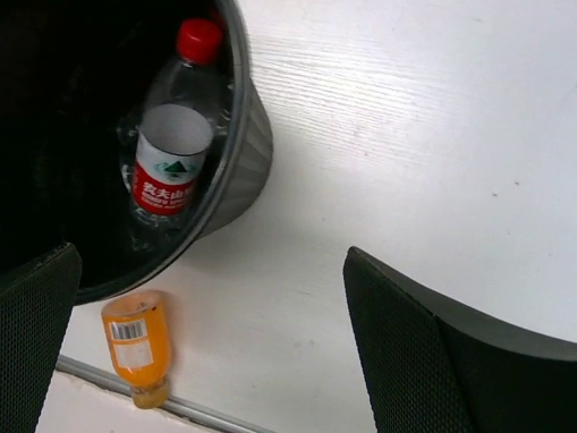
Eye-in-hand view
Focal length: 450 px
how far ahead along the gripper direction is the orange bottle seen at (134, 319)
Use inches.
4.3

how much to nudge the hand left or right for the orange bottle seen at (134, 319)
Use inches. Count right as positive.
-3.5

I need to line up with the bin seen at (26, 33). How far sideways? Use inches. Positive means right.
-5.9

